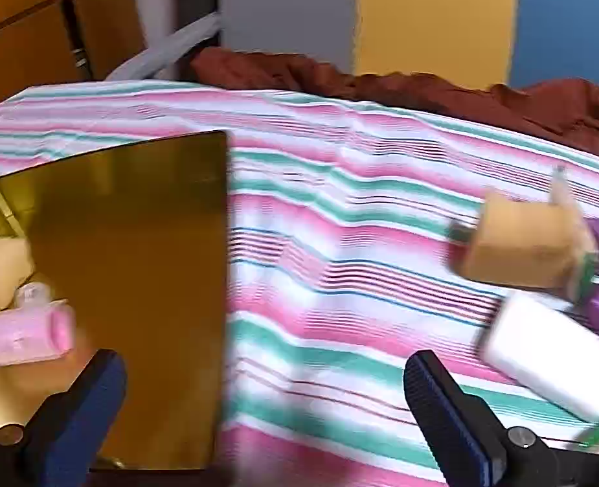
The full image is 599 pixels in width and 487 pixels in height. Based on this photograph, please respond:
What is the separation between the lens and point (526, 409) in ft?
0.656

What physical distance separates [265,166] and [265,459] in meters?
0.263

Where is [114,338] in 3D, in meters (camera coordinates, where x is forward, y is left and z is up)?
(0.249, 0.126, -0.066)

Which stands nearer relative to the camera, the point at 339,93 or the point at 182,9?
the point at 339,93

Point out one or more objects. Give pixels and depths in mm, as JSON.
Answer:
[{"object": "white rectangular block", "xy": [548, 366], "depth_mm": 203}, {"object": "shallow gold metal tray", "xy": [157, 204], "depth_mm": 348}]

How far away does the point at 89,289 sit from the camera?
0.280 m

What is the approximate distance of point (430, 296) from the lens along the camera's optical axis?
0.863 feet

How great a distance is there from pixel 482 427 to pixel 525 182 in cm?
35.1

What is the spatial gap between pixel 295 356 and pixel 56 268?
220 millimetres

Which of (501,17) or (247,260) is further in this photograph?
(501,17)

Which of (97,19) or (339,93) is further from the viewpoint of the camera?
(97,19)

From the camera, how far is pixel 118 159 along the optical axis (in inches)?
13.29

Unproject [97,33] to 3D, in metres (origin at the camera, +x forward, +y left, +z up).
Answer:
(1.070, 0.659, 0.705)

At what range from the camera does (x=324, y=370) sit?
0.229 meters

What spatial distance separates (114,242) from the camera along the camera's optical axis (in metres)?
0.316

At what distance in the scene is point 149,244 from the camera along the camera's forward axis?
1.025 ft

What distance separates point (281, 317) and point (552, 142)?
0.405m

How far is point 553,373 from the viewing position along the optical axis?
0.199 meters
